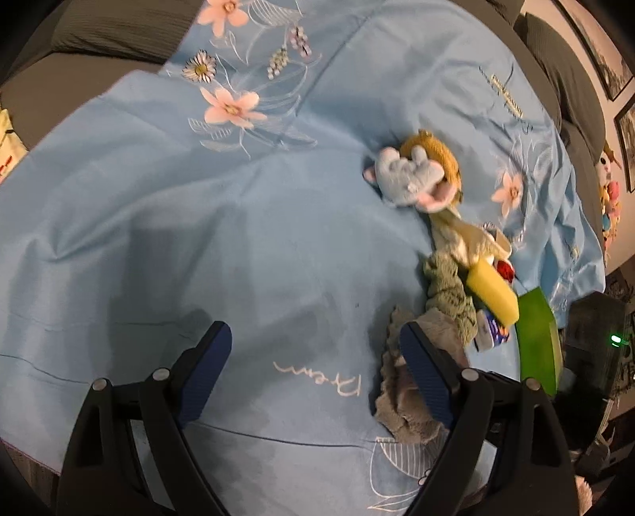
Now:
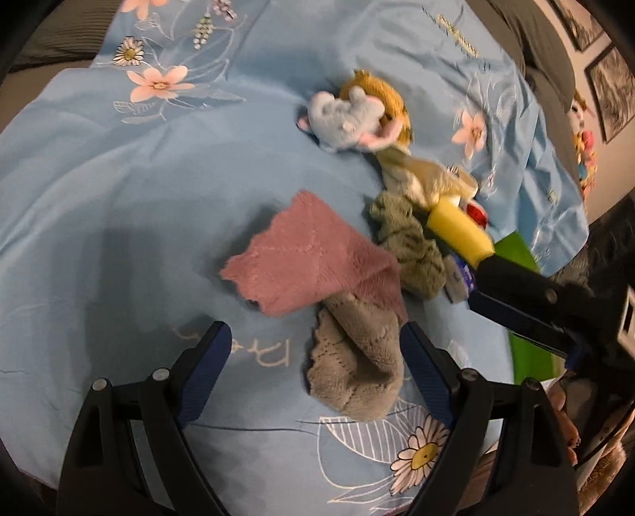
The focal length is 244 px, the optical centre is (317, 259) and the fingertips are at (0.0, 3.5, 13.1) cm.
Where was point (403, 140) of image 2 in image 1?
[454, 202]
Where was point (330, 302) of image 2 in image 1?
[395, 347]
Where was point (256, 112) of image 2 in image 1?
[330, 160]
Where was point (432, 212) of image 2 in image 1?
[471, 270]
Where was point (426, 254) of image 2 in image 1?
[464, 309]
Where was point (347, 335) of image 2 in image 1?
[404, 373]
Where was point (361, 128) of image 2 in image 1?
[423, 189]
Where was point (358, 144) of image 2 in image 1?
[417, 204]
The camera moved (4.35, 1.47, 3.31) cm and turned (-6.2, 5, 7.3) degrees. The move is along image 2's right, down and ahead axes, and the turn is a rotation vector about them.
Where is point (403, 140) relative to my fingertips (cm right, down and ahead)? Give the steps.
Same point in image 1: (454, 202)
Lens distortion: too large to triangulate
Depth by eye ~ 27.9 cm
Right of the camera ~ 11.2 cm
Down from the camera ~ -15.6 cm
From the fingertips = (right, down, depth) - fingertips = (11.2, -15.6, 27.9) - (0.0, 3.5, 13.1) = (11.2, -19.1, 14.8) cm
Would the fingertips close on that exact spot? no
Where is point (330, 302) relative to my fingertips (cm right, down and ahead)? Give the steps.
Same point in image 1: (395, 347)
Lens distortion: too large to triangulate
Depth by eye ~ 15.4 cm
Right of the camera = (x - centre x) * depth / focal length = (330 - 317) * 15.4 / 244 = 0.8 cm
Down from the camera = (y - centre y) * depth / focal length = (302 - 259) * 15.4 / 244 = 2.7 cm
From the fingertips = (right, down, depth) - fingertips = (0.8, 2.7, 15.4) - (0.0, 3.5, 13.1) = (0.8, -0.8, 2.3) cm
Would the fingertips close on that exact spot? no
